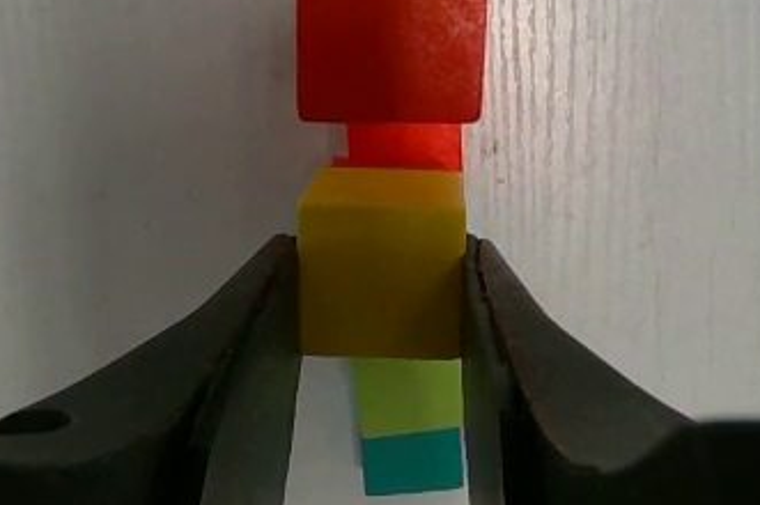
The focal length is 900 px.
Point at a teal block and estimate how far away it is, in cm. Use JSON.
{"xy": [405, 462], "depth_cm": 22.2}
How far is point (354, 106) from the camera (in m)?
0.12
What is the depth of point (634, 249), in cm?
22.9
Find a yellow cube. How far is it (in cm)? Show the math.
Pixel: (384, 232)
Edges: (377, 357), (384, 172)
Apparent span = sqrt((384 - 377)^2 + (357 - 172)^2) = 185 px
Real span: about 2.9 cm
Distance = focal length * real span / apparent span = 900 * 2.9 / 185 = 14.1 cm
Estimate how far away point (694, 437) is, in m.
0.03
